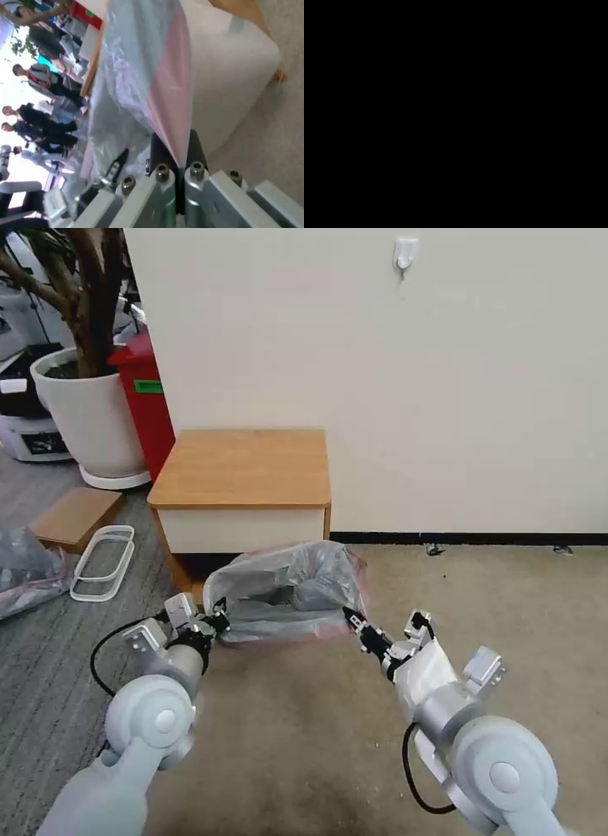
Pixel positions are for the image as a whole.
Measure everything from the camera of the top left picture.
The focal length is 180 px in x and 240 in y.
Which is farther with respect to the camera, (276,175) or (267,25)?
(267,25)

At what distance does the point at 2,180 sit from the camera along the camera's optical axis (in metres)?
1.659

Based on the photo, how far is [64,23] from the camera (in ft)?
5.688

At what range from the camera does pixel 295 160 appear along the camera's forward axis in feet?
1.302

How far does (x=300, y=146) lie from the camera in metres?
0.396

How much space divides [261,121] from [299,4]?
28.8cm

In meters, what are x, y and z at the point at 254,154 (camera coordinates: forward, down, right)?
(0.482, 0.086, 0.291)

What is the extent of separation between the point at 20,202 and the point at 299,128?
2.347 m

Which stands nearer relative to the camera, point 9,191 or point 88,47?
point 88,47

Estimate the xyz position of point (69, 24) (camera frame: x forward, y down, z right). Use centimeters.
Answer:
(173.6, -66.2, -81.0)

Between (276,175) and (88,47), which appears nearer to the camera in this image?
(276,175)

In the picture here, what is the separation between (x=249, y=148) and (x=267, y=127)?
66 mm

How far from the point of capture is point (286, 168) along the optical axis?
409 millimetres

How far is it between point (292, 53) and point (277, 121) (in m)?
0.154

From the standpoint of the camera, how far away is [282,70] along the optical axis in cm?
46.3

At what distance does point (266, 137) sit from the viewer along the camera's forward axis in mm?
468

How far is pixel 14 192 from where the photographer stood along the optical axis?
1.730 m

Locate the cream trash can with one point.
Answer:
(234, 79)
